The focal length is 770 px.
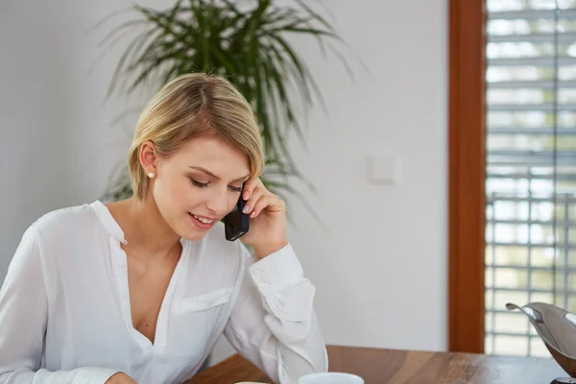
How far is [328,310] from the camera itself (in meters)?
3.06

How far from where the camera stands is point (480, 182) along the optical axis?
9.43 ft

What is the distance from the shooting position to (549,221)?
284cm

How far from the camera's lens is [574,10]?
2.76 metres

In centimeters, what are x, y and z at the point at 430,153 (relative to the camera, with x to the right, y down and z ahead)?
(54, -15, 290)

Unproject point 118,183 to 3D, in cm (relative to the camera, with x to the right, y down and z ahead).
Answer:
(-61, -3, 274)

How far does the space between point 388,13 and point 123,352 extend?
1.86 meters

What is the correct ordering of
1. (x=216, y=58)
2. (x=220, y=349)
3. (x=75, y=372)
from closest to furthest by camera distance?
(x=75, y=372) → (x=216, y=58) → (x=220, y=349)

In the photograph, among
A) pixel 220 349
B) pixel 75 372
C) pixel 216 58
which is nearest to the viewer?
pixel 75 372

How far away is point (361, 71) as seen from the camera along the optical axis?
296 cm

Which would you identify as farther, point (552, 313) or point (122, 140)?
point (122, 140)

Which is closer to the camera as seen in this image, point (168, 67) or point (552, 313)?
point (552, 313)

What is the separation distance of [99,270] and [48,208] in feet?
4.88

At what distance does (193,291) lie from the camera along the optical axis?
162cm

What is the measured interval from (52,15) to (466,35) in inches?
61.5

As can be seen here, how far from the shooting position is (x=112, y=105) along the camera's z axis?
3.20m

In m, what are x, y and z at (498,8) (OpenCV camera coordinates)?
(0.78, -0.68, 2.85)

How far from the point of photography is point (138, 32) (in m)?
3.18

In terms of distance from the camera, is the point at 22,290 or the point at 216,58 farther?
the point at 216,58

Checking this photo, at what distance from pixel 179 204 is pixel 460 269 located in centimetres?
168

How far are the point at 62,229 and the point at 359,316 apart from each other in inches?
67.7

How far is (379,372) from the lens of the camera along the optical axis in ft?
5.01

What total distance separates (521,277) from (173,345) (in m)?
1.74
